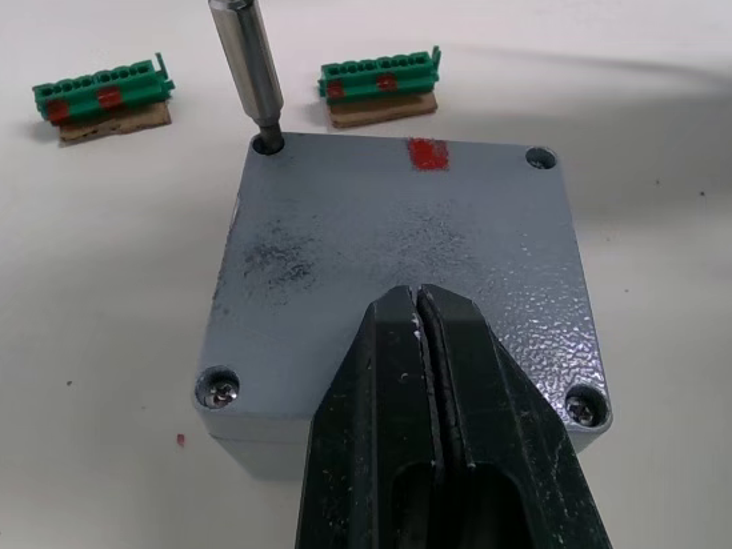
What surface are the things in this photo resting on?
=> They are resting on a plain white surface.
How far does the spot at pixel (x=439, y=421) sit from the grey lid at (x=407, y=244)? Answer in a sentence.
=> The straight-line distance between the grey lid at (x=407, y=244) and the spot at pixel (x=439, y=421) is 5.2 cm.
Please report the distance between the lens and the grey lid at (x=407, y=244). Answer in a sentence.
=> The camera is separated from the grey lid at (x=407, y=244) by 11.0 cm.
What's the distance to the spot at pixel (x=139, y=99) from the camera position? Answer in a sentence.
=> The distance from the camera to the spot at pixel (x=139, y=99) is 18.4 cm.
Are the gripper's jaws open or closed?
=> Closed, or very nearly so
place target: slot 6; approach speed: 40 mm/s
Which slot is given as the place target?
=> Slot 6
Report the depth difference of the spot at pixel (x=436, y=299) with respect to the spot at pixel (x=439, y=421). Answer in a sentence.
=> The distance from the camera to the spot at pixel (x=436, y=299) exceeds that to the spot at pixel (x=439, y=421) by 3.1 cm.
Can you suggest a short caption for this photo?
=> Robot gripper above a grey box with a screwdriver-like tool
